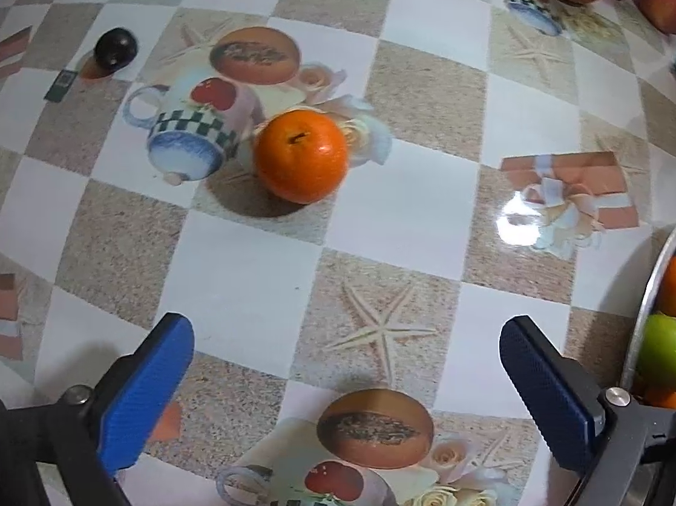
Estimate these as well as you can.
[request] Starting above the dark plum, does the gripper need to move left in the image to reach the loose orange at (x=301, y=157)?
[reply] no
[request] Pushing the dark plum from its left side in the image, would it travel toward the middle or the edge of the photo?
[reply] the middle
